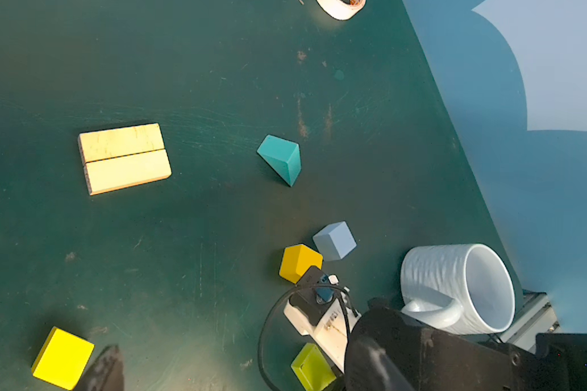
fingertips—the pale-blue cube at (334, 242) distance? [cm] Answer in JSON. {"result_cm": 34.9}
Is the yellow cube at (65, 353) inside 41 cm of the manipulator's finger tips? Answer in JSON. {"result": true}
